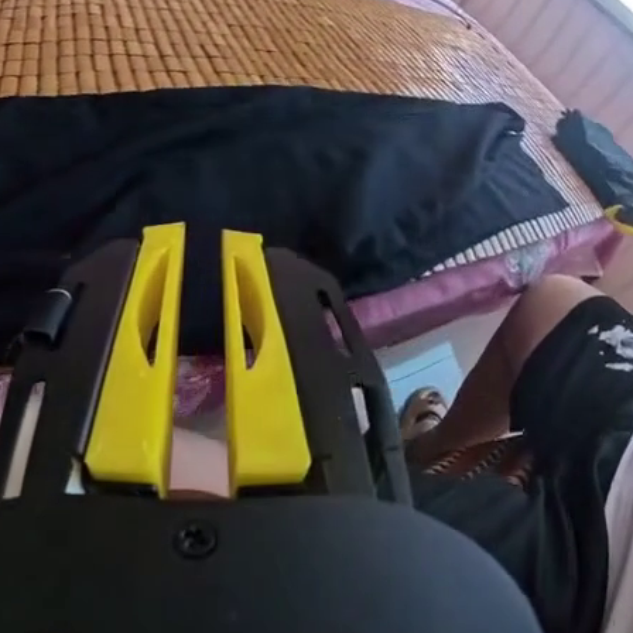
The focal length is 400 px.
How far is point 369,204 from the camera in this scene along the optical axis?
17.03 inches

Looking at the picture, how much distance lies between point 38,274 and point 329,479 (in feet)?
0.858

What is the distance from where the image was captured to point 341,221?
40.4cm

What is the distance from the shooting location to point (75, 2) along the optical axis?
16.01 inches

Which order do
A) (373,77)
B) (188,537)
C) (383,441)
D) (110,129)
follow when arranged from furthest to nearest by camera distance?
(373,77) > (110,129) > (383,441) > (188,537)

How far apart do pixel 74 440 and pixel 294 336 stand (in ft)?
0.164

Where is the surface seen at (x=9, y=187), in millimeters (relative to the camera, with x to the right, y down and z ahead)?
(-249, -97, 245)

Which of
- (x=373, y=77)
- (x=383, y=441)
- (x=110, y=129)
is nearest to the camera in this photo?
(x=383, y=441)

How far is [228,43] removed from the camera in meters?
0.505

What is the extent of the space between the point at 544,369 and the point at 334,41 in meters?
0.655

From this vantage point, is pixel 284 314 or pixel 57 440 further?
pixel 284 314

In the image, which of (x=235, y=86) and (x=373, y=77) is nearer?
(x=235, y=86)

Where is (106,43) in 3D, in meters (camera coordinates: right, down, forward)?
(-0.272, -0.367, 0.395)

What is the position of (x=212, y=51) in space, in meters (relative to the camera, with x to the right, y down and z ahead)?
(-0.137, -0.385, 0.479)

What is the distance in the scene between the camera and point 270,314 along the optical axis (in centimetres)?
9.2

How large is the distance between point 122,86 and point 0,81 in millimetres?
154

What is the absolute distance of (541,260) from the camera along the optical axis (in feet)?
2.119

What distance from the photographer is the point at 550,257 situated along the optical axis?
665mm

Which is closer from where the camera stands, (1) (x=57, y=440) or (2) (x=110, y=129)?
(1) (x=57, y=440)

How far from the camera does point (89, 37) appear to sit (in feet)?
1.268

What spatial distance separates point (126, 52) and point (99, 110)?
174 millimetres

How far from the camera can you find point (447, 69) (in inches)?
31.49

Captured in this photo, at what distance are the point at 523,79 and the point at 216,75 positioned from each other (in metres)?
1.088
